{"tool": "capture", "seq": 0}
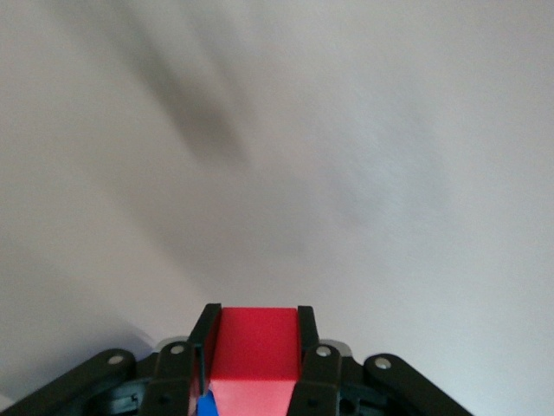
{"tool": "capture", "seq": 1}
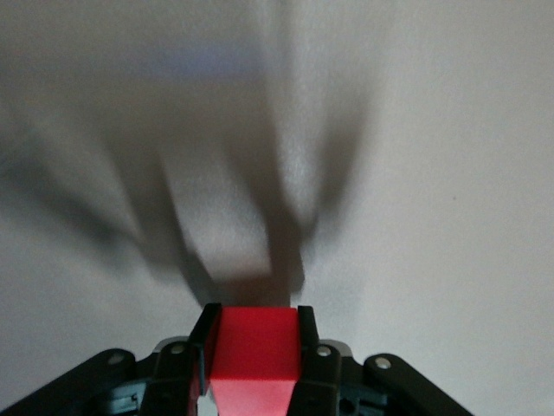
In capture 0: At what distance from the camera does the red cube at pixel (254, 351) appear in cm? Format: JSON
{"value_cm": 13.1}

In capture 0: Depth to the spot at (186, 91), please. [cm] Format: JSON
{"value_cm": 21.6}

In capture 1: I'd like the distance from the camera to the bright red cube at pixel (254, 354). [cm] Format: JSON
{"value_cm": 12.7}

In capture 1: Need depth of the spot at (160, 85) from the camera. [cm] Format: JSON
{"value_cm": 10.2}

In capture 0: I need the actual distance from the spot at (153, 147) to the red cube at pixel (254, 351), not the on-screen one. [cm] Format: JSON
{"value_cm": 16.9}

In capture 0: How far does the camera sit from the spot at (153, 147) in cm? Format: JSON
{"value_cm": 24.0}

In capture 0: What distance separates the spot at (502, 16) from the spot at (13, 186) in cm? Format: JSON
{"value_cm": 35.3}

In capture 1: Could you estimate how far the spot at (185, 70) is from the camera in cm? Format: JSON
{"value_cm": 10.1}

